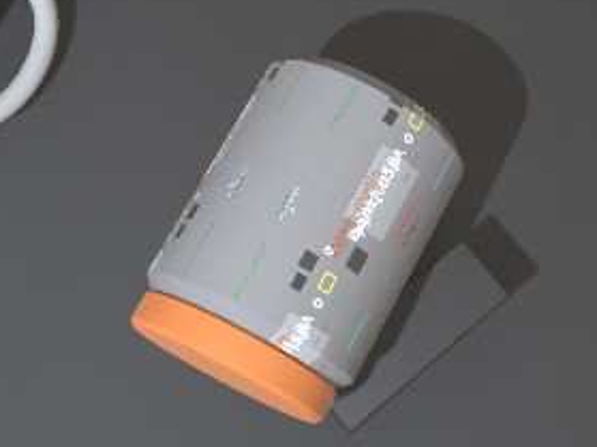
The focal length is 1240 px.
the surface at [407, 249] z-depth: 471 mm.
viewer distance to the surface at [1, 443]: 556 mm.
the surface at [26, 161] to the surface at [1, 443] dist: 124 mm.
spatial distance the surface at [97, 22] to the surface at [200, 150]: 74 mm.
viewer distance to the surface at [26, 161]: 568 mm.
